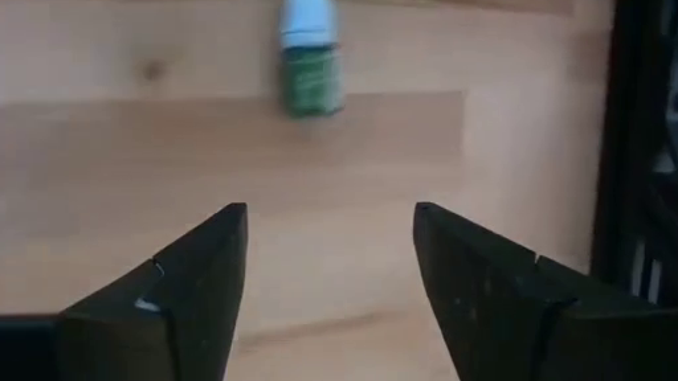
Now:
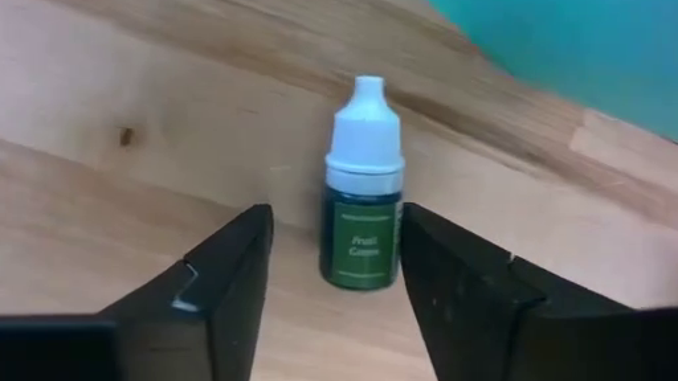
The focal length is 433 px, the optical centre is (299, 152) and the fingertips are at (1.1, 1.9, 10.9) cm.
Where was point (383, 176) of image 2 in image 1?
[321, 31]
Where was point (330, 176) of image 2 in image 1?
[282, 40]
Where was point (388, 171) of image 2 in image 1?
[324, 27]
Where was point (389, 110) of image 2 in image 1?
out of view
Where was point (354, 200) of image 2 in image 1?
[300, 51]
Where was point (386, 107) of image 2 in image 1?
out of view
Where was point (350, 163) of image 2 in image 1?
[295, 26]
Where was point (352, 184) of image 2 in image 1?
[298, 40]
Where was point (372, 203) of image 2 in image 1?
[314, 49]
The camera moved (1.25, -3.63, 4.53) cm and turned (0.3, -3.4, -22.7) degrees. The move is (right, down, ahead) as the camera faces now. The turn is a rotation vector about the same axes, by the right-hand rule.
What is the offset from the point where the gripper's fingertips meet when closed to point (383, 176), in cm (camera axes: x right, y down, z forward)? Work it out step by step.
Match in image 1: (321, 31)
Lens distortion: small
Without the rotation = (321, 31) rotated by (-0.3, 3.4, 22.7) degrees = (391, 55)
Parallax in y = 55 - 176 = -121 px
Pixels from centre = 55 - 152 = -97 px
Depth = (focal length * move down - pixels from centre * move ahead) / parallax = (433 * (-3.63) - (-97) * 4.53) / (-121) = (-1571.79 - (-439.41)) / (-121) = -1132.38 / (-121) = 9.4 cm
Right of the camera = (x - centre x) * depth / focal length = (383 - 299) * 9.4 / 433 = 1.8 cm
Down from the camera = (y - centre y) * depth / focal length = (176 - 152) * 9.4 / 433 = 0.5 cm
From the fingertips = (right, down, depth) - fingertips = (1.8, 0.5, 9.4) - (1.1, 1.9, 10.9) = (0.7, -1.4, -1.5) cm
Between the fingers? maybe
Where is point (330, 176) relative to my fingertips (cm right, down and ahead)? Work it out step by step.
Match in image 1: (282, 40)
Lens distortion: small
Without the rotation = (282, 40) rotated by (-0.3, 3.4, 22.7) degrees = (351, 49)
Parallax in y = 49 - 176 = -127 px
Pixels from centre = 49 - 152 = -103 px
Depth = (focal length * move down - pixels from centre * move ahead) / parallax = (433 * (-3.63) - (-103) * 4.53) / (-127) = (-1571.79 - (-466.59)) / (-127) = -1105.2 / (-127) = 8.7 cm
Right of the camera = (x - centre x) * depth / focal length = (330 - 299) * 8.7 / 433 = 0.6 cm
Down from the camera = (y - centre y) * depth / focal length = (176 - 152) * 8.7 / 433 = 0.5 cm
From the fingertips = (right, down, depth) - fingertips = (0.6, 0.5, 8.7) - (1.1, 1.9, 10.9) = (-0.5, -1.4, -2.2) cm
Between the fingers? no
